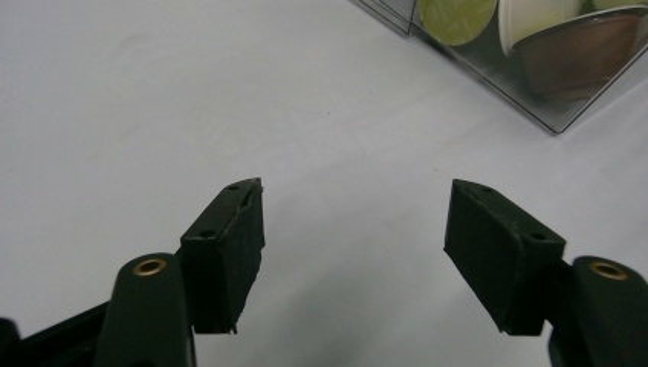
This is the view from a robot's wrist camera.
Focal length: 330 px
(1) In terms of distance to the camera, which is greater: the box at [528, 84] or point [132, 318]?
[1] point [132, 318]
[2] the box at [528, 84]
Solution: 2
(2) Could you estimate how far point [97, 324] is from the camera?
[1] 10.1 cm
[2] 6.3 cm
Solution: 2
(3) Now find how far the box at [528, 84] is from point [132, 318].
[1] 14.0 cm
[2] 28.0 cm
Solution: 2
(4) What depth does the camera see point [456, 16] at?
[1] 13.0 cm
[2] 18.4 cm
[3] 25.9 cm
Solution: 3
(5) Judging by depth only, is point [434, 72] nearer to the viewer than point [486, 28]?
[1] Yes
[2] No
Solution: 2
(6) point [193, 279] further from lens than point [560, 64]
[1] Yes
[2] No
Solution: 2
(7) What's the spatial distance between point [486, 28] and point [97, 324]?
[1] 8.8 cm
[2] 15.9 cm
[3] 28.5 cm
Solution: 3
